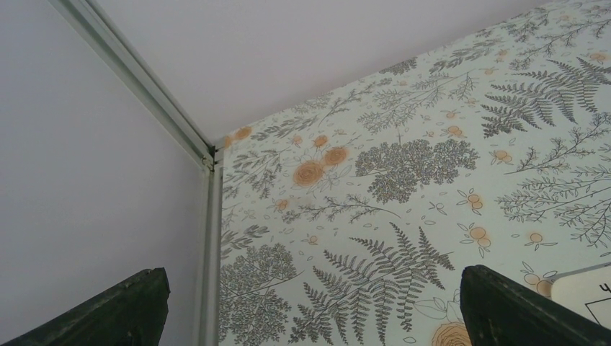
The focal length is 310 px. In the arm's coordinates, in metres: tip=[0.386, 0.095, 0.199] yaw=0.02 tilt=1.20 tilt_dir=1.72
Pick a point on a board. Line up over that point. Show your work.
Board: at (586, 290)
Where the gripper would land: below the picture
Error right in the picture ≈ 0.141 m
Error up in the picture ≈ 0.049 m
Picture right, in the arm's axes = (cos(yaw), sin(yaw)) = (cos(0.02), sin(0.02)) = (1.000, 0.020)
Picture up, in the arm's axes = (-sin(yaw), cos(yaw)) = (-0.020, 1.000)
Move = error right * picture right + error up * picture up = 0.141 * (1.000, 0.020) + 0.049 * (-0.020, 1.000) = (0.140, 0.052) m
Goal = tip + move = (0.386, 0.095) + (0.140, 0.052) = (0.526, 0.147) m
Distance to move = sqrt(0.140^2 + 0.052^2) = 0.149 m
Lined up to begin with (within 0.02 m)? 0.149 >= 0.02, so no
